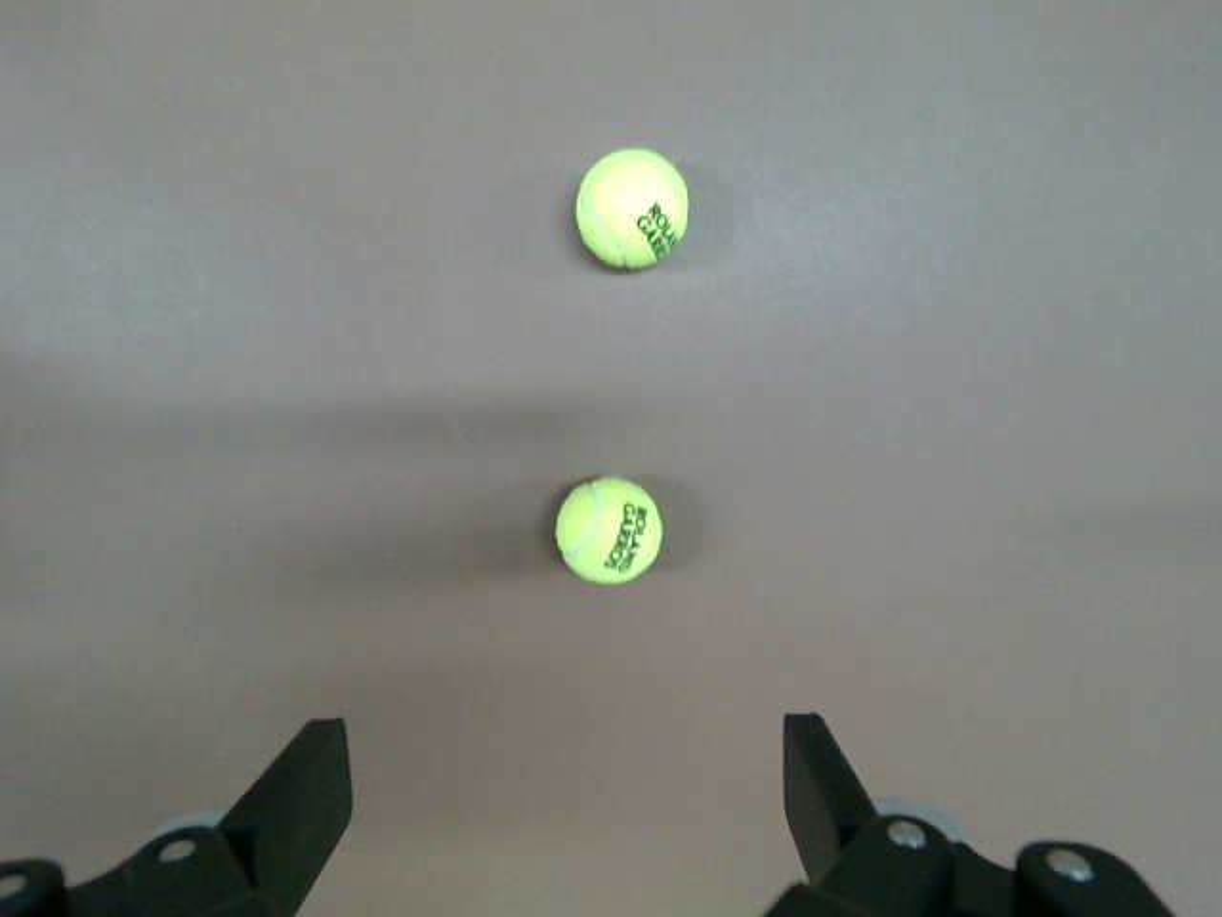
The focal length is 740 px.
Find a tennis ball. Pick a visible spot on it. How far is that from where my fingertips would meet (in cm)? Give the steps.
Where the fingertips would meet: at (567, 730), depth ≈ 16.4 cm
Tennis ball: at (634, 195), depth ≈ 42.3 cm
Forward = object depth − fingertip depth = 42.3 − 16.4 = 25.9 cm
Right of the fingertips ≈ 2.2 cm
Down from the fingertips ≈ -21.2 cm
Distance = √(forward² + right² + down²) = √(25.9² + 2.2² + (-21.2)²) = 33.5 cm
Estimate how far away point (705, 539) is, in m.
0.520
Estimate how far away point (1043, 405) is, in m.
0.495
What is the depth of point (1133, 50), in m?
0.451
